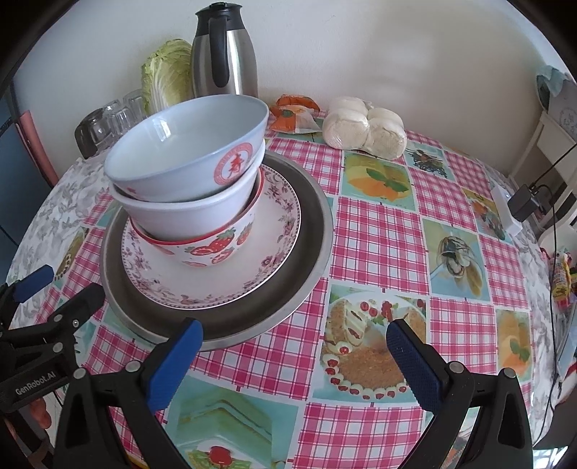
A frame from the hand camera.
Is the surface at (x=418, y=188) nearer the camera than the surface at (x=395, y=110), or is it the reverse? Answer in a sentence.
Of the two, the surface at (x=418, y=188) and the surface at (x=395, y=110), the one nearest the camera is the surface at (x=418, y=188).
Is the surface at (x=353, y=262) nearer the camera than the surface at (x=252, y=207), or is it the reverse? Answer in a sentence.
Of the two, the surface at (x=353, y=262) and the surface at (x=252, y=207), the one nearest the camera is the surface at (x=252, y=207).
What depth does the camera see the surface at (x=467, y=360) at in inches? Answer in a sentence.
Judging by eye, the surface at (x=467, y=360) is 6.9 inches from the camera.
